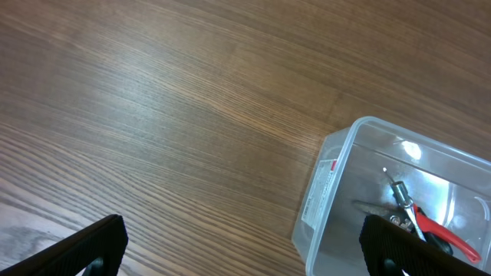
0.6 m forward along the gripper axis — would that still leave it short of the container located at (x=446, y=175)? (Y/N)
N
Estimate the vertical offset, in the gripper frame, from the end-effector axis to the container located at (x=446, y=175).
14.0 cm down
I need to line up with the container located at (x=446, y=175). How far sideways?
29.9 cm right
